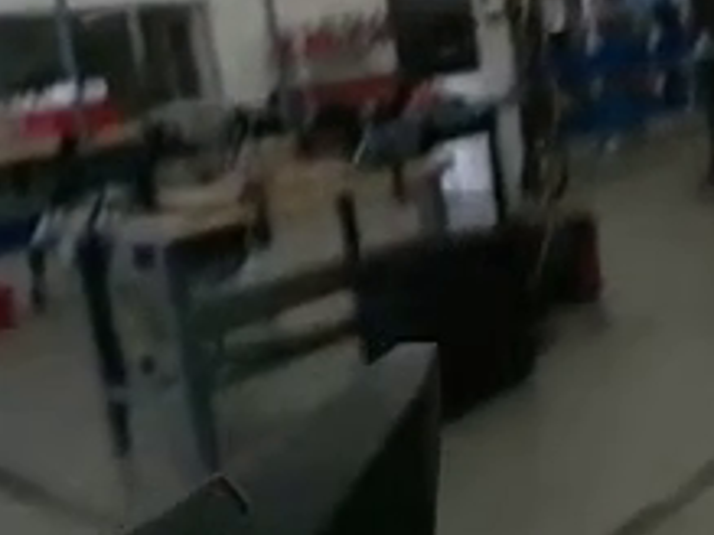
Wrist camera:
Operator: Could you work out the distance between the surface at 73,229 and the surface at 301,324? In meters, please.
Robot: about 0.853 meters
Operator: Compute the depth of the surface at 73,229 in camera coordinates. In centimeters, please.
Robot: about 388.2 centimeters
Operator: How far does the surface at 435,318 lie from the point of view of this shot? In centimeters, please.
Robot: about 358.0 centimeters
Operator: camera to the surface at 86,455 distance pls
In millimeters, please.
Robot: about 3935 millimeters
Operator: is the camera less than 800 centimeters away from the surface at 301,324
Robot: yep
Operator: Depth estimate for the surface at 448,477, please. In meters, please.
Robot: about 3.153 meters
